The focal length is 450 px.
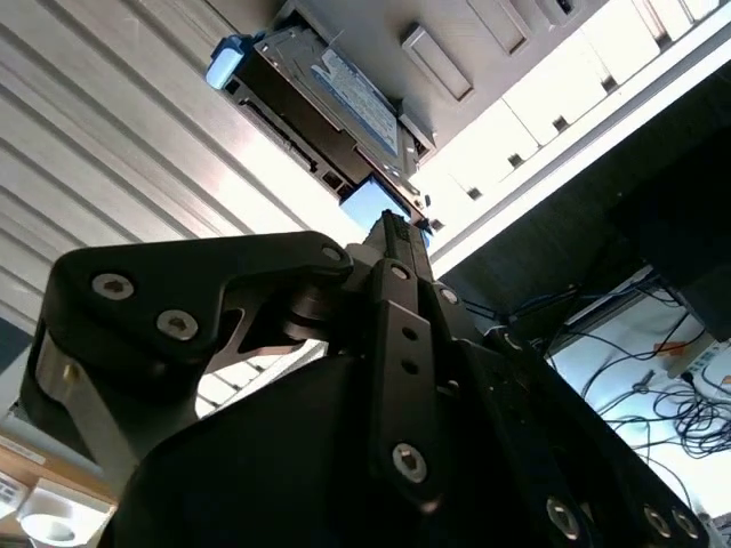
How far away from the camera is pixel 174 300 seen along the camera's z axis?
78 millimetres

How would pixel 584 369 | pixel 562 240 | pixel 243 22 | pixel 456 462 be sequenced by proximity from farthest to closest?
1. pixel 584 369
2. pixel 562 240
3. pixel 243 22
4. pixel 456 462

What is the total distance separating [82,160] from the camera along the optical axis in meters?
0.356

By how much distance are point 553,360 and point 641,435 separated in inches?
18.79

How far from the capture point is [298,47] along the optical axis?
0.216 metres

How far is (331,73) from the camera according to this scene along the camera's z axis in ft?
0.757

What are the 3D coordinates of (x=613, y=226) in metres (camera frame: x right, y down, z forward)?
(0.679, -0.122, 1.222)

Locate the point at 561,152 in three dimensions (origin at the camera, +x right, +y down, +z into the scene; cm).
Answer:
(14.9, -9.0, 33.9)

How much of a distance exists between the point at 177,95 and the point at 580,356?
4.298 ft

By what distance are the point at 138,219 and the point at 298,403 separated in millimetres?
363

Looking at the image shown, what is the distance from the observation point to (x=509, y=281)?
1.323 metres

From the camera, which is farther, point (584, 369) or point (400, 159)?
point (584, 369)

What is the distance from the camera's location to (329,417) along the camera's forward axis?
74 mm

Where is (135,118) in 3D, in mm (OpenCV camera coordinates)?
(-172, -115, 337)

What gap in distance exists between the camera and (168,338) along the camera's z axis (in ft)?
0.231

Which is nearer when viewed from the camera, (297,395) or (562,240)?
(297,395)

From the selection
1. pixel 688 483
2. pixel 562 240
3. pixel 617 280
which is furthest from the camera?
pixel 688 483

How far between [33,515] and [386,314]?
804mm

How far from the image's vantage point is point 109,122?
0.340 metres

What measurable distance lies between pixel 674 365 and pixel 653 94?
1303mm

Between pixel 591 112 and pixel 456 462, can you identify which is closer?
pixel 456 462

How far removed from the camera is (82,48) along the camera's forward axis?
1.027 ft

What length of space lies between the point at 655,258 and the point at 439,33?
0.971 meters
